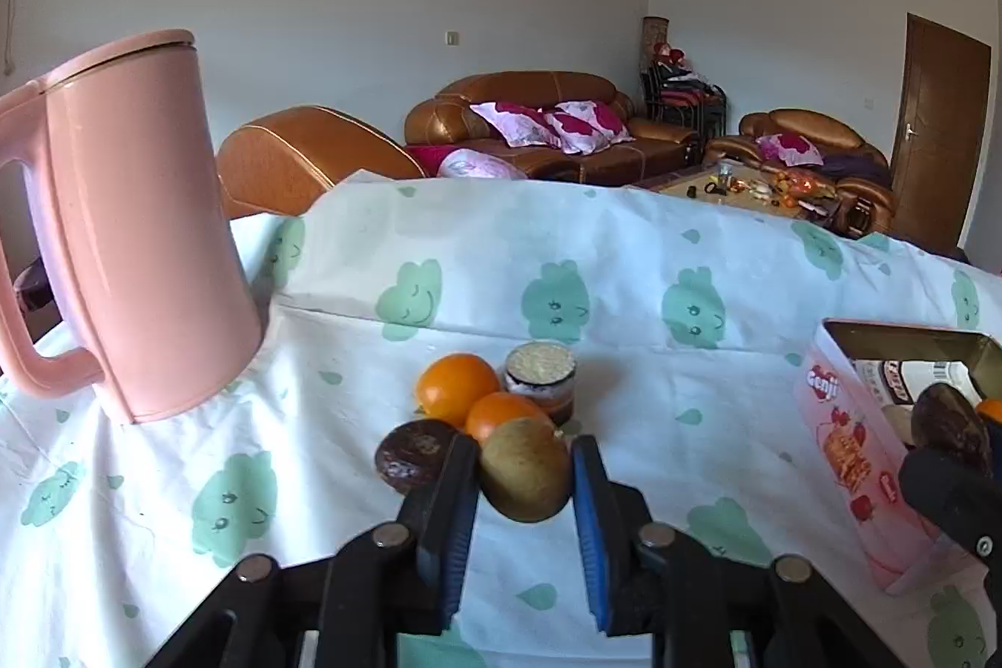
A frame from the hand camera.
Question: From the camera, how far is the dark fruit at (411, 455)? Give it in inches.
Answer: The camera is 6.8 inches from the dark fruit at (411, 455).

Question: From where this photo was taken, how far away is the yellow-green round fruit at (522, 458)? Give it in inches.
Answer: Roughly 4.2 inches from the viewpoint.

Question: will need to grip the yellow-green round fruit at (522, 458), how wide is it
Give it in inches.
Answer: About 0.9 inches across.

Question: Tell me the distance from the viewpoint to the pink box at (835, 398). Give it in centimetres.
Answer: 19.0 centimetres or so.

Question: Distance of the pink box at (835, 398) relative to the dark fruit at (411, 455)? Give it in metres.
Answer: Estimated: 0.205 metres.

